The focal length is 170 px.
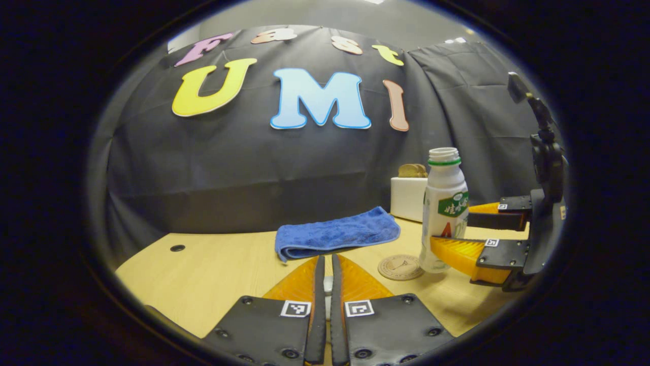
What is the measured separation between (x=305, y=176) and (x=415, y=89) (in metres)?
0.851

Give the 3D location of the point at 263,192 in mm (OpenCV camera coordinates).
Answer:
(-241, 24, 576)

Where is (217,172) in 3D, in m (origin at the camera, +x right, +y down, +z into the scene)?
(-0.411, -0.061, 0.501)

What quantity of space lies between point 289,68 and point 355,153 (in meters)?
0.559

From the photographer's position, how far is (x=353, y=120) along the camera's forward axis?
2.061ft

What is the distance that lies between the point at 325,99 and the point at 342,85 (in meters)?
0.130

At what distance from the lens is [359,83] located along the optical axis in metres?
0.623

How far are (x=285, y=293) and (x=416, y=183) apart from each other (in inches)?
22.06

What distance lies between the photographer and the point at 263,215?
58.3 cm

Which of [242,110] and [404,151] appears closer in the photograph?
[242,110]

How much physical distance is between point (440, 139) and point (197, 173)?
3.588 feet

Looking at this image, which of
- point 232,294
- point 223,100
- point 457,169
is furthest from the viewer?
point 223,100

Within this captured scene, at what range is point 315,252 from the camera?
0.393m

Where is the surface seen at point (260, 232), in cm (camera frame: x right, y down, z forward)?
(-26.6, 20.1, 58.1)

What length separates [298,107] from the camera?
0.580 meters

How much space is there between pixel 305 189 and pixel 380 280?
1.522 feet

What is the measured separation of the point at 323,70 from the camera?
587 millimetres

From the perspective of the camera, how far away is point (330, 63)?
594 mm

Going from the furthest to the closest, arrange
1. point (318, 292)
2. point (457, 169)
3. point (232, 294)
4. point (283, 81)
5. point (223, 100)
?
point (283, 81), point (223, 100), point (232, 294), point (457, 169), point (318, 292)

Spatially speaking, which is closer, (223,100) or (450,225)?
(450,225)

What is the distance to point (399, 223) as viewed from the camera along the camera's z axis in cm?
55.5

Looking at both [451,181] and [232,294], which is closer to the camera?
[451,181]

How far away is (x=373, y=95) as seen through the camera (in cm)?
64.4
